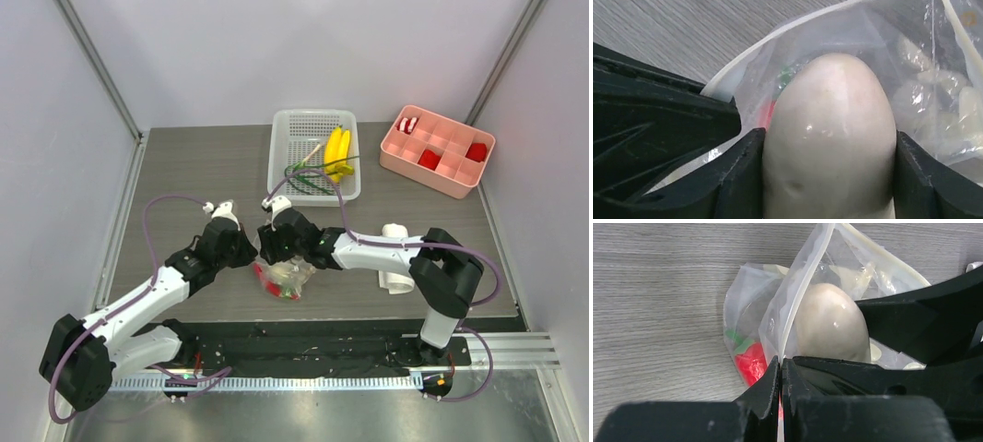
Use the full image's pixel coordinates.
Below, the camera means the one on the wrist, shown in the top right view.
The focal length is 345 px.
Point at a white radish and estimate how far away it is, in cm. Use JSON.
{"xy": [829, 99], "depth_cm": 11.4}
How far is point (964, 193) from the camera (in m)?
0.081
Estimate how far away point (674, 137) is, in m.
0.116
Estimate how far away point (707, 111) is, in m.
0.120
